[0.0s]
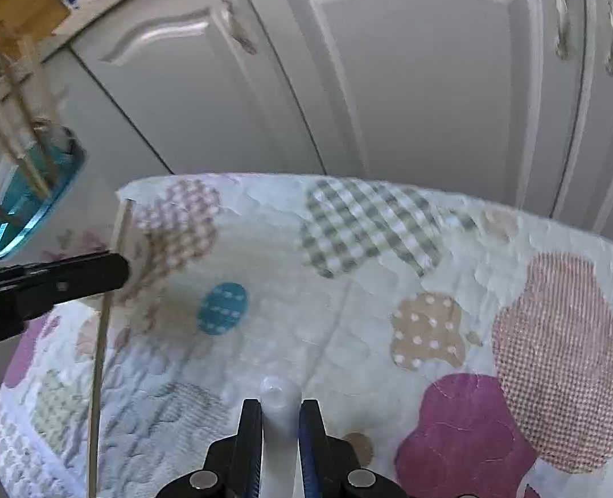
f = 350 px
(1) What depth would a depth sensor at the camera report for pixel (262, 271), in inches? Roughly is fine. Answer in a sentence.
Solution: Its depth is about 10 inches.
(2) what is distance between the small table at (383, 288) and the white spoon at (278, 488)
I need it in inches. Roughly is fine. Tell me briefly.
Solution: Approximately 5 inches.
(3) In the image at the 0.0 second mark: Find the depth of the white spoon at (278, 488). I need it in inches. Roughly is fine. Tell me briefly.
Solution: 4 inches.
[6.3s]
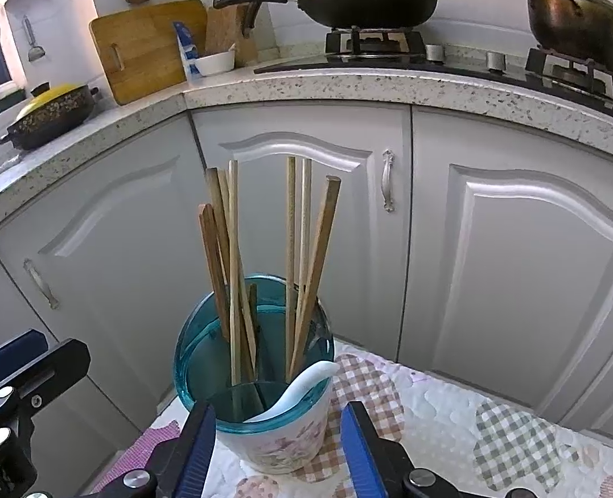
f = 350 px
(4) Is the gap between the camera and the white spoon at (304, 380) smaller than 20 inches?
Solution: yes
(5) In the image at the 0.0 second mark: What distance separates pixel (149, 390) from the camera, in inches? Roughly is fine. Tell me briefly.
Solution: 9 inches from the camera.
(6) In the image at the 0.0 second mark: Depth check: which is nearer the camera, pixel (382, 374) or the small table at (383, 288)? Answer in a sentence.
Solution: That's pixel (382, 374).
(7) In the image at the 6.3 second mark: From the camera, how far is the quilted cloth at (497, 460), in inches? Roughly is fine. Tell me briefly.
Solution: Roughly 10 inches.
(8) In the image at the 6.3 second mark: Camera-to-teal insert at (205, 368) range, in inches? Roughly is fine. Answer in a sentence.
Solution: I'd estimate 10 inches.
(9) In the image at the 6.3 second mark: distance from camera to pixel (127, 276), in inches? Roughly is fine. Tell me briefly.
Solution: Maybe 25 inches.
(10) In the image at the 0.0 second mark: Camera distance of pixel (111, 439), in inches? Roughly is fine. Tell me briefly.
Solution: 8 inches, roughly.
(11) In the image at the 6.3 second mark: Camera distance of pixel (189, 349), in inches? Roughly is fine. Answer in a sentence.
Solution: Pixel (189, 349) sits about 10 inches away.
